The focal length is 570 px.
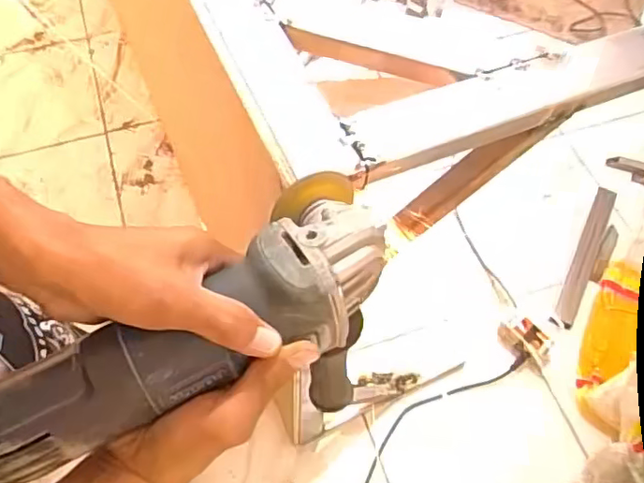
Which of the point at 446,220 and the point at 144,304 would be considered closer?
the point at 144,304

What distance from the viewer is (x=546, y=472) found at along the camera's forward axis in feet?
3.473

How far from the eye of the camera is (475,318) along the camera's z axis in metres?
1.214

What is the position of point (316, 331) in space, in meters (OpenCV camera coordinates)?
(-0.003, 0.051, 0.321)

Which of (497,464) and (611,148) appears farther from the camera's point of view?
(611,148)

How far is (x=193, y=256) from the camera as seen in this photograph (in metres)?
0.331

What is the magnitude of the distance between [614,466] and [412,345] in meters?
0.414

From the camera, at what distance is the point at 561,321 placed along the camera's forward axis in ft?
3.979

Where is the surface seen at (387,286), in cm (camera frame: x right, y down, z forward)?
(14.4, 10.1, 126.5)

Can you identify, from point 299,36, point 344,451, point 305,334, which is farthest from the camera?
point 344,451

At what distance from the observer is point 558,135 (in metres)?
1.465

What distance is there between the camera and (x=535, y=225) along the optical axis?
133.5 cm

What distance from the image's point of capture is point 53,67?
159.8 centimetres

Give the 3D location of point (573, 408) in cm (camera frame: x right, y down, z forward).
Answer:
(49.3, 32.8, 112.0)

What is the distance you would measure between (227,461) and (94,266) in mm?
900

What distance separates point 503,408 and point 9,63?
1.584 m

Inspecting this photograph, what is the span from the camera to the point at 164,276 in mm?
299

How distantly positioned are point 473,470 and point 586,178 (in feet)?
2.530

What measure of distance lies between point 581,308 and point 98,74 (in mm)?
1391

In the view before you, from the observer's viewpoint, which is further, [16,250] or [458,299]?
[458,299]

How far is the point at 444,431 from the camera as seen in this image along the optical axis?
1.159 m

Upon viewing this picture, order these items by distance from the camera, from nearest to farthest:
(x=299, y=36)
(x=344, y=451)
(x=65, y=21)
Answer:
(x=299, y=36) < (x=344, y=451) < (x=65, y=21)

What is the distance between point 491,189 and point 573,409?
51.8 cm
